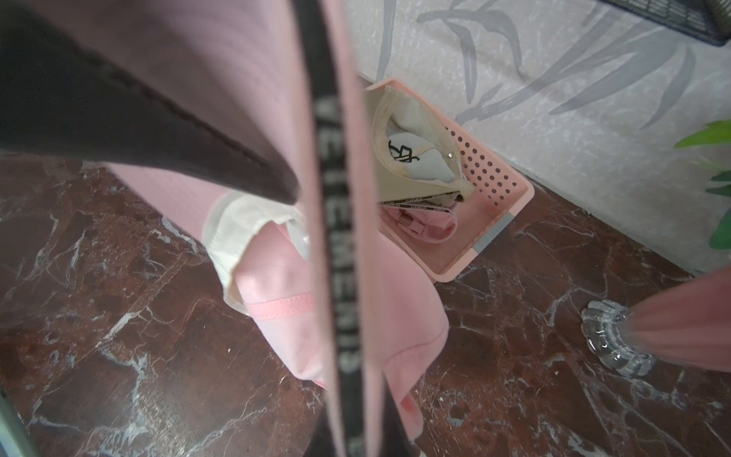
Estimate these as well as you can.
Question: Roughly how far is pixel (x=69, y=398) from pixel (x=96, y=200) in the actual scene? (Unit: m) No need to be exact. Format: JSON
Answer: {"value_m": 0.26}

Question: In three-dimensional space, how far apart are pixel (x=540, y=192) and pixel (x=602, y=381)? (Unit: m) No need to be exact. Format: JSON
Answer: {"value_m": 0.28}

Question: Depth of pixel (x=69, y=398) from the viewer? (Unit: m) No need to be exact. Format: JSON
Answer: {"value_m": 0.29}

Question: Along the viewing direction, how far away is pixel (x=655, y=349)? (Unit: m) No need to be exact. Format: JSON
Answer: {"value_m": 0.29}

Question: In terms of distance to the camera, which is greater: pixel (x=580, y=441) or pixel (x=496, y=118)? Format: JSON
Answer: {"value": "pixel (x=496, y=118)"}

Question: I need to know if pixel (x=602, y=381) is closer than 0.8 m to the camera. Format: JSON
Answer: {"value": true}

Question: So how far away from us is pixel (x=96, y=200) in this picture? (Unit: m) No need to be exact. Format: JSON
Answer: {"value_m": 0.40}

Question: Q: distance between pixel (x=580, y=441) and pixel (x=496, y=118)? (Unit: m) No need to be exact. Format: JSON
Answer: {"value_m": 0.47}

